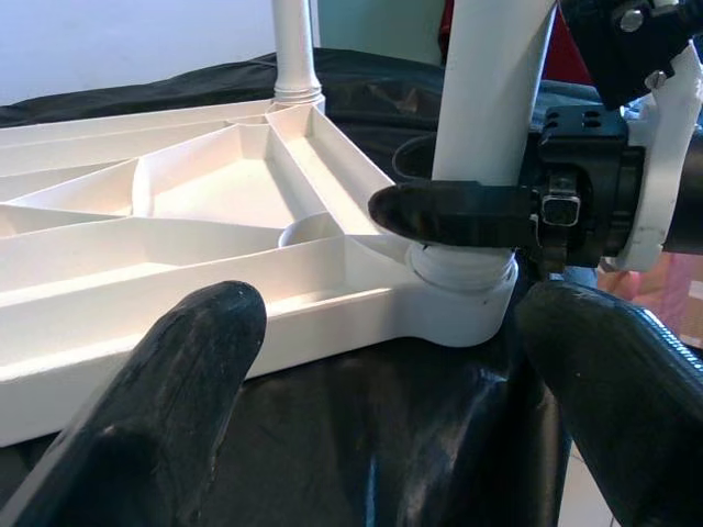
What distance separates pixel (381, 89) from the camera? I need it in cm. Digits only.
57.5

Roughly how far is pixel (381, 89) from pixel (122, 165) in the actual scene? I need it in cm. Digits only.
35.6

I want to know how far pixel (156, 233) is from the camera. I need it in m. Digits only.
0.251

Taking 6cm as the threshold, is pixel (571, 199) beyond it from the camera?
yes

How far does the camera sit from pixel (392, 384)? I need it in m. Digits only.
0.195

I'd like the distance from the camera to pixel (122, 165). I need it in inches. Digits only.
12.6

